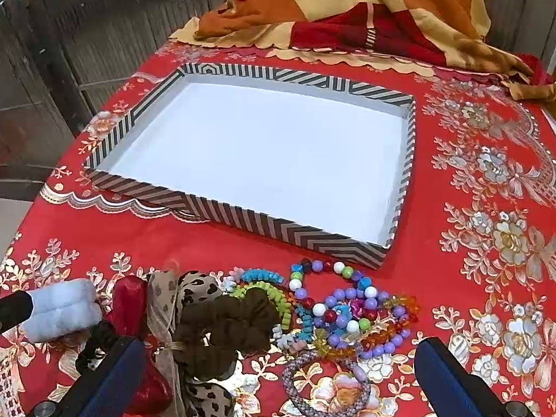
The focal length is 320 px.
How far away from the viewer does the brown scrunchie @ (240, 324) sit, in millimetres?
I'd say 222 mm.

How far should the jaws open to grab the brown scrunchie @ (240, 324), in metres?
roughly 0.051 m

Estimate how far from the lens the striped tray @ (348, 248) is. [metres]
Its depth is about 0.245 m.

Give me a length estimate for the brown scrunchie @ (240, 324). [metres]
It's about 0.077 m long.

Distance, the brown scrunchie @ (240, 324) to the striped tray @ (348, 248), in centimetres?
Estimated: 9.9 cm.

